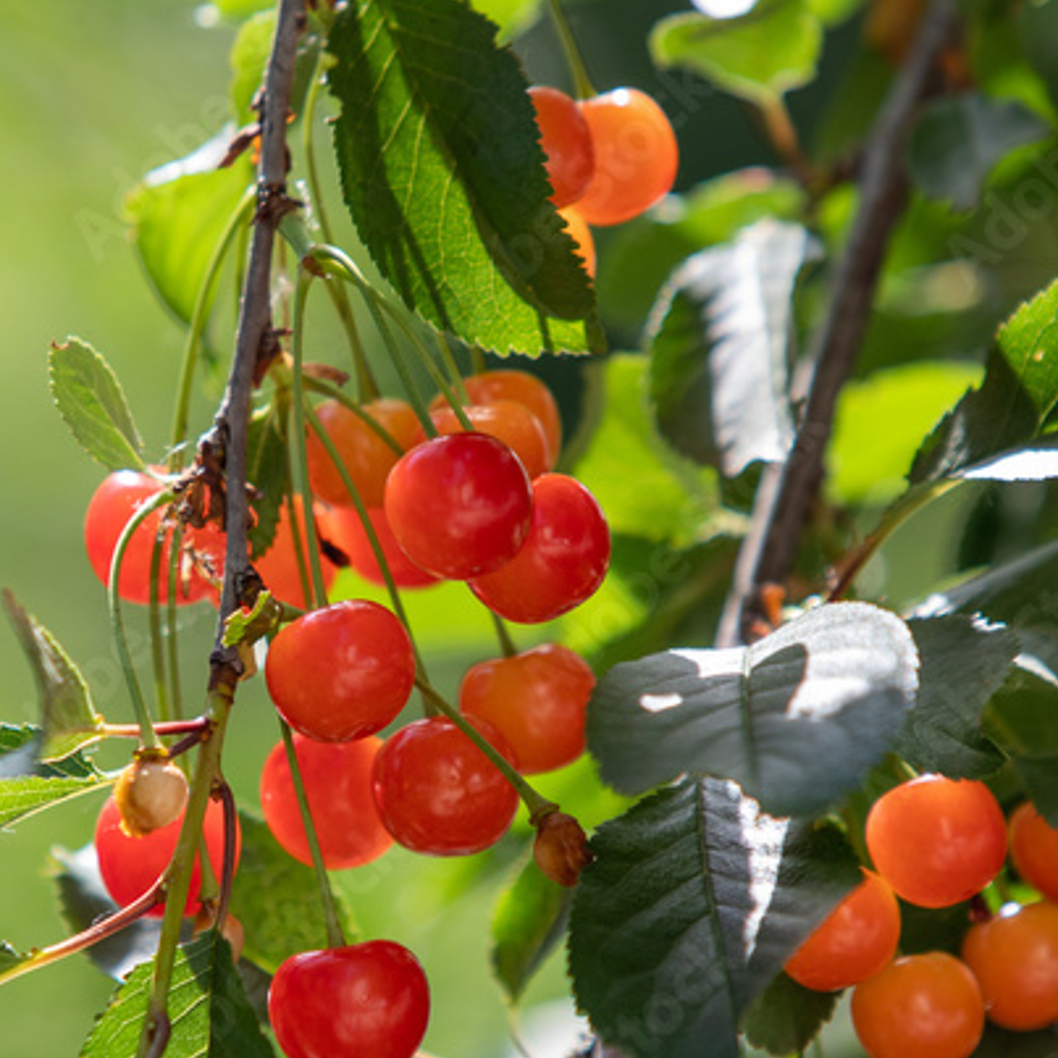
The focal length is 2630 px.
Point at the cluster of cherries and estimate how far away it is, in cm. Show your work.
Pixel: (371, 678)
Opposite edges: (282, 1046), (465, 379)
Size in the image = sqrt((465 - 282)**2 + (1046 - 379)**2) = 692 px
Real size ~ 8.9 cm
Distance from the camera = focal length * real size / size in the image = 2630 * 8.9 / 692 = 33.8 cm
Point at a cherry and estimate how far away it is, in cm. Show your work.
Pixel: (350, 1009)
Opposite edges: (269, 1019), (429, 998)
Size in the image = sqrt((429 - 269)**2 + (1019 - 998)**2) = 161 px
Real size ~ 2.0 cm
Distance from the camera = focal length * real size / size in the image = 2630 * 2.0 / 161 = 32.7 cm
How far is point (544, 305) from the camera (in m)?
0.336
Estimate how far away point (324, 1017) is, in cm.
32.4
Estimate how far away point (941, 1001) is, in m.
0.362
